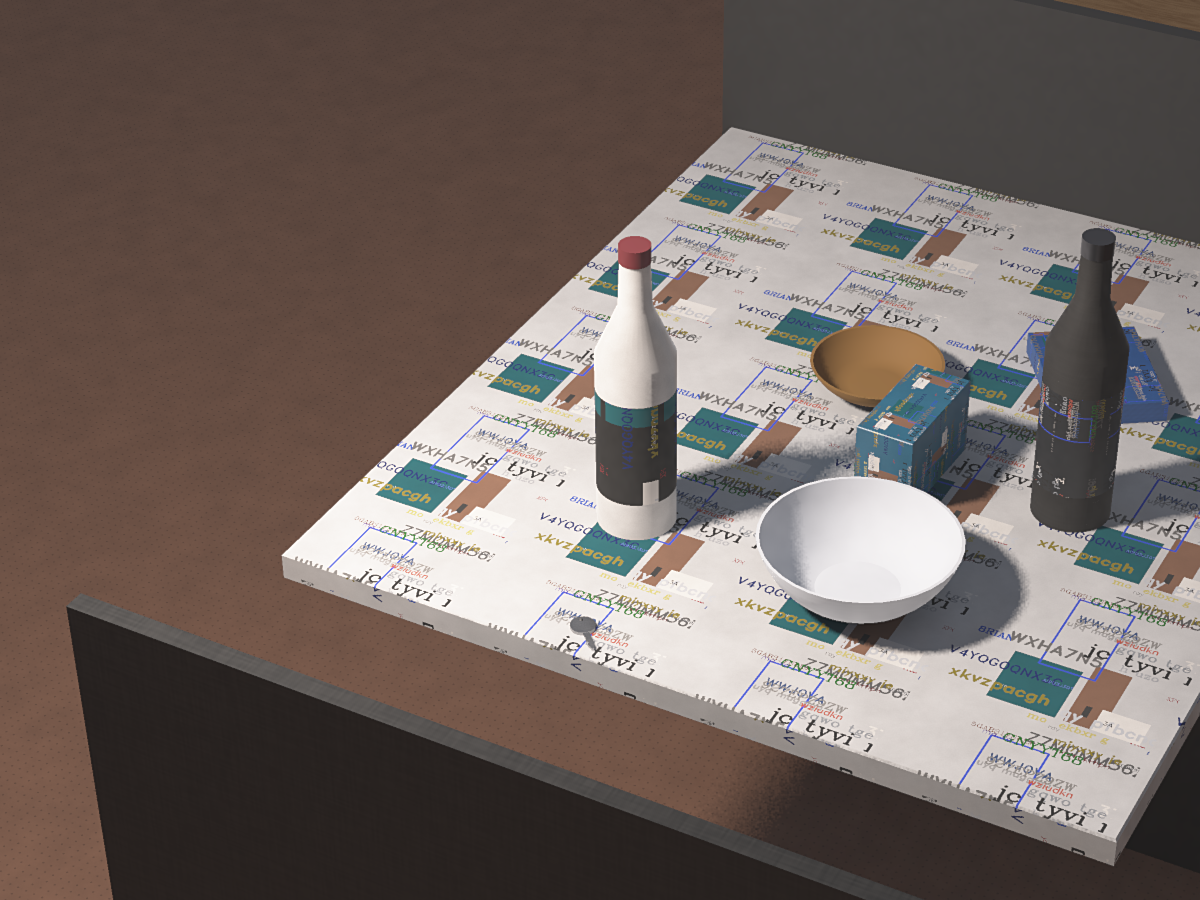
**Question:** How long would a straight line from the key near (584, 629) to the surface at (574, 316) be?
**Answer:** 0.53 m

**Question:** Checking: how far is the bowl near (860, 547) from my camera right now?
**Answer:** 2.57 m

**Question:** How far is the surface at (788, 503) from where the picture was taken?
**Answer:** 2.55 m

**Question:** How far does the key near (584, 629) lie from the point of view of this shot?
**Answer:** 2.49 m

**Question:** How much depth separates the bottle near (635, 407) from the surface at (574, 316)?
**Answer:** 0.41 m

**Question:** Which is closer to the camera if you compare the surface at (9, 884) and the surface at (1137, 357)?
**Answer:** The surface at (1137, 357)

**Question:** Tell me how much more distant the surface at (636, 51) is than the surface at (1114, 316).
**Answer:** 2.87 m

